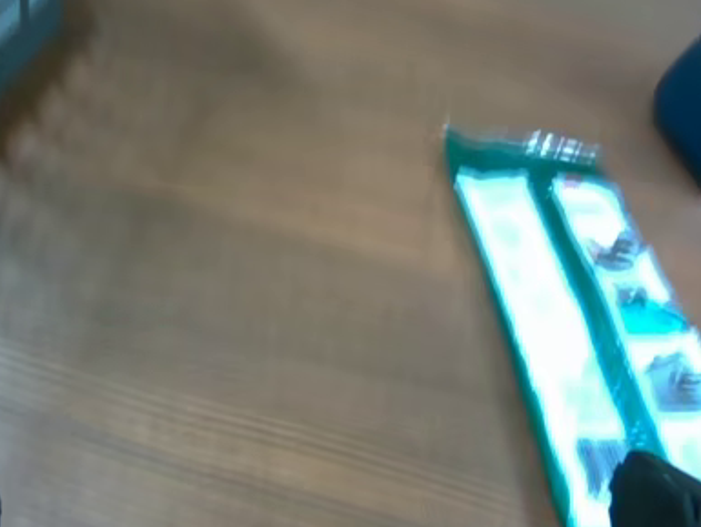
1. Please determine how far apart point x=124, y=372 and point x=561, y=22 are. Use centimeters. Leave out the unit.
55
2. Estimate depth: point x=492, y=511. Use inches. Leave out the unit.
11
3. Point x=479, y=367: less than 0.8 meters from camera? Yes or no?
yes
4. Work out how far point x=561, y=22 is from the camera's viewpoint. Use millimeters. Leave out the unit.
619
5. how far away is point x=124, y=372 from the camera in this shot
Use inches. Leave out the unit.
11
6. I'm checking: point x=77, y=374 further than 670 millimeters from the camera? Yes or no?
no
